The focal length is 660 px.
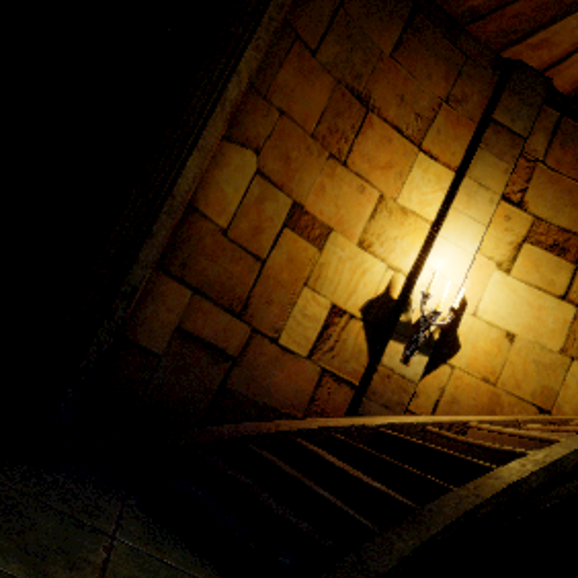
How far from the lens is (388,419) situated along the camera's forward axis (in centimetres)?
665

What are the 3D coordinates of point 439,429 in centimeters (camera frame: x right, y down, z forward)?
(146, 138, 666)

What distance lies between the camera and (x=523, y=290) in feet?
24.3

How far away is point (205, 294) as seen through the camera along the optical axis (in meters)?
5.92

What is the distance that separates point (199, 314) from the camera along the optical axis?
19.4ft

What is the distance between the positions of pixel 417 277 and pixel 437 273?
0.24m

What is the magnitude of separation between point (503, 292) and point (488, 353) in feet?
2.27

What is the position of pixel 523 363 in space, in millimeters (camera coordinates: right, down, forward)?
(2468, 786, 7268)

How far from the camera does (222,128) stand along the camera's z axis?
5.41m

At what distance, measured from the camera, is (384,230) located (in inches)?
276

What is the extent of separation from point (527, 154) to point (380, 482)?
424 centimetres

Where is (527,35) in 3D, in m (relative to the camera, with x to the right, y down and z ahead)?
(2.46, -2.65, 7.07)

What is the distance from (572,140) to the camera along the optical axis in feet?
25.2

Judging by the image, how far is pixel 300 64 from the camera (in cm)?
614

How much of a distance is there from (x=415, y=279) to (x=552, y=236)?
171cm

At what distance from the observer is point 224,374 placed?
620 cm
